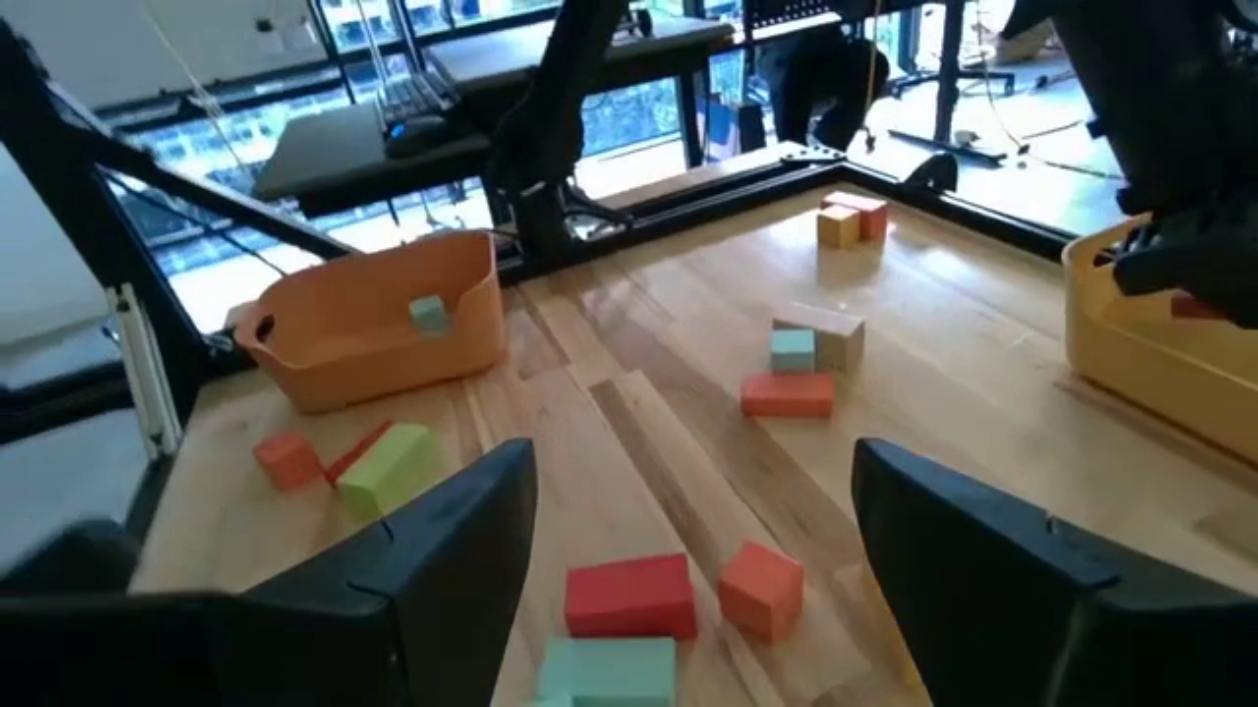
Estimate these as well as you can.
Operator: Which direction, left or right as seen in the image, should the blue block located at [429, 317] be nudged to get it farther from the red block located at [631, 598]?
Robot: left
Operator: If a cursor that belongs on the red block located at [631, 598] sat on the blue block located at [429, 317] instead, which way would it be off, left or right?
Robot: left
Operator: If a fog effect that thickens with distance were added to this image, which of the blue block located at [429, 317] or the teal cube located at [600, 670] would look more washed out?
Robot: the blue block
